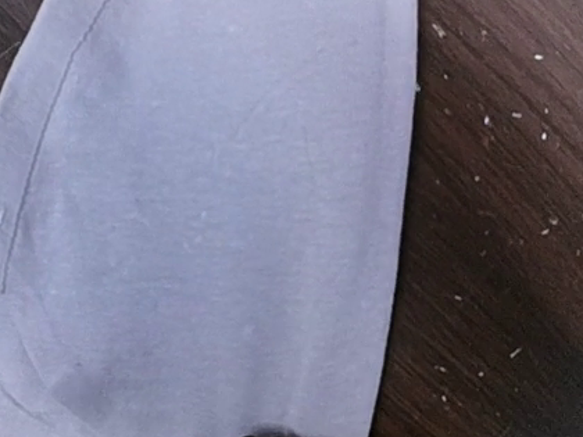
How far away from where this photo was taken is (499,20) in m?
0.10

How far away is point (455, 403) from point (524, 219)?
0.04 m

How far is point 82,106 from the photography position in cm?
10.8

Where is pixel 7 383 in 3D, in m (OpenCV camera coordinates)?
(-0.072, 0.043, 0.101)

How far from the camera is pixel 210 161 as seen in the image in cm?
10.4

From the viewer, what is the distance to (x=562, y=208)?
0.10 meters

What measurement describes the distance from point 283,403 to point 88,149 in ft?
0.25

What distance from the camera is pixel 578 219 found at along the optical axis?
0.10 meters

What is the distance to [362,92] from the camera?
0.10 m

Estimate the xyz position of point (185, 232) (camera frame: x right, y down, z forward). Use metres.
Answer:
(-0.023, 0.003, 0.102)

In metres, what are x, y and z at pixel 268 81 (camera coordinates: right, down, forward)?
(-0.005, -0.031, 0.105)

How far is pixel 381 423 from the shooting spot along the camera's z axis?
96mm

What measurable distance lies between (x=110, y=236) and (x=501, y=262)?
89mm

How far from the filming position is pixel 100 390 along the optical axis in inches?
3.88

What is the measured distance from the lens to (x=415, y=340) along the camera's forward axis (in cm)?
9.7

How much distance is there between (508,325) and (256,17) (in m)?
0.09

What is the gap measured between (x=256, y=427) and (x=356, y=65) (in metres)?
0.08

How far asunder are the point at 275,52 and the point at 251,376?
7.4 cm
